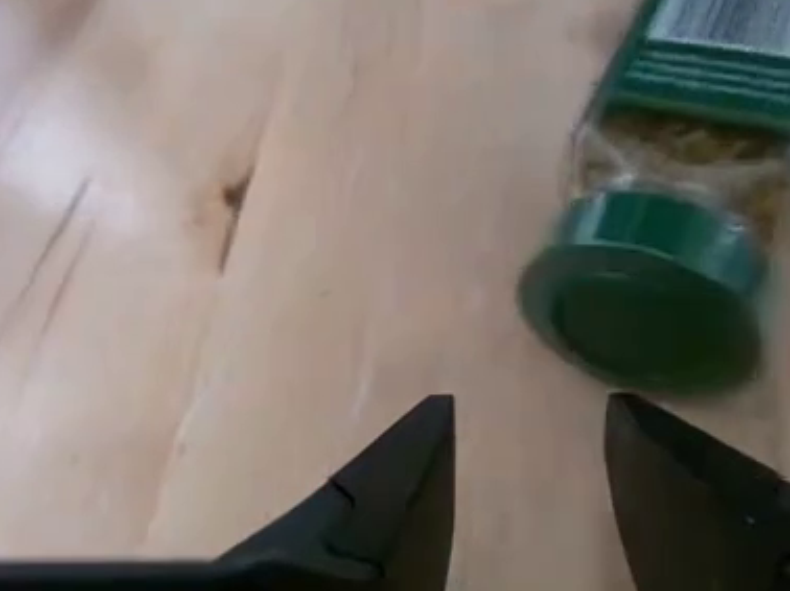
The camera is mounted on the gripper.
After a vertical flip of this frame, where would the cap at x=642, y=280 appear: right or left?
Right.
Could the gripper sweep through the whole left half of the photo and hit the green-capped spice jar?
No.
